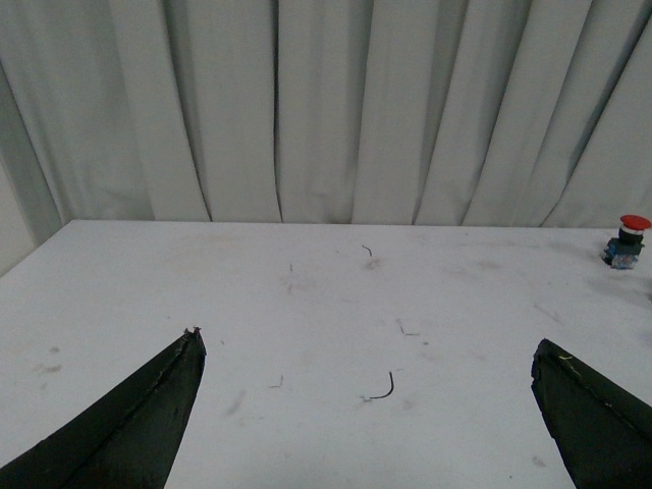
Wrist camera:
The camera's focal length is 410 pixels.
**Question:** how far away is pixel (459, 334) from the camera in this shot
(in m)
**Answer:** The camera is 0.477 m from pixel (459, 334).

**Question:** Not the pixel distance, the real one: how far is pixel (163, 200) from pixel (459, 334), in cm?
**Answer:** About 49.9 cm apart.

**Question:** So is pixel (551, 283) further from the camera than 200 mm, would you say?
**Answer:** yes

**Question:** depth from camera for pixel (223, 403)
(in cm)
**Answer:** 38.6 cm or so.

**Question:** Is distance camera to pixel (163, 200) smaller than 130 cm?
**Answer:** yes

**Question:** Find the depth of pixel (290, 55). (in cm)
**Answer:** I'd say 53.3 cm.

